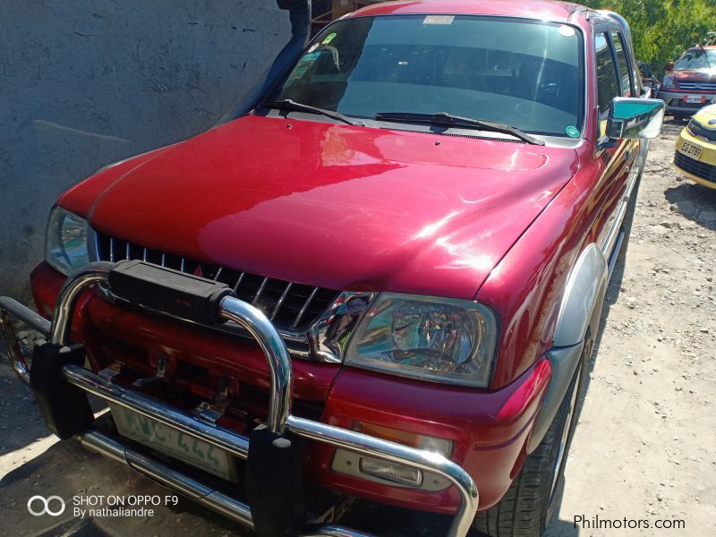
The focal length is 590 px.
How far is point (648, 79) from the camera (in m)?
6.508
